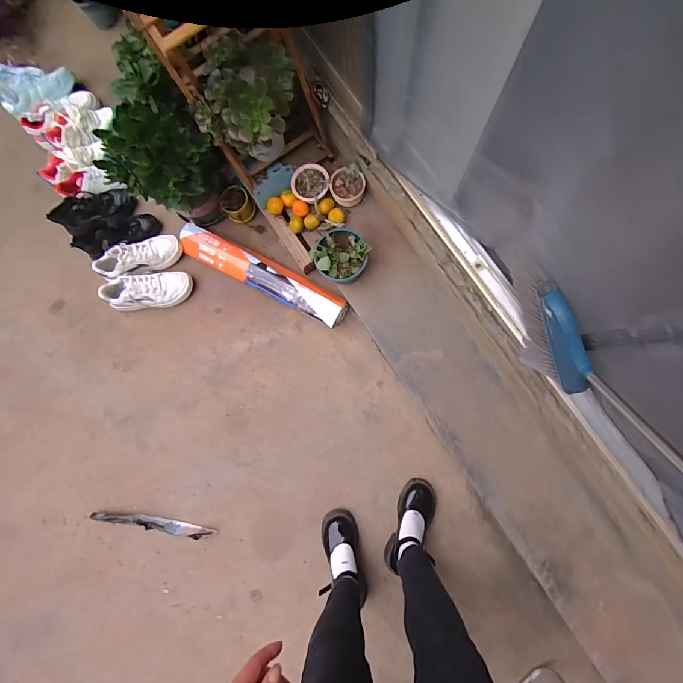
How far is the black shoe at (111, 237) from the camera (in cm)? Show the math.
Edges: (71, 246), (153, 215)
Real size across the view ≈ 28.9 cm
Size in the image = √((153 - 71)² + (246 - 215)²) = 88 px
Focal length ≈ 360 px
Distance from the camera = focal length × real size / size in the image = 360 × 28.9 / 88 = 118.2 cm
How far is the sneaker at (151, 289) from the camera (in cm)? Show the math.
Edges: (98, 294), (194, 286)
Real size across the view ≈ 31.7 cm
Size in the image = √((194 - 98)² + (294 - 286)²) = 96 px
Distance from the camera = focal length × real size / size in the image = 360 × 31.7 / 96 = 118.9 cm
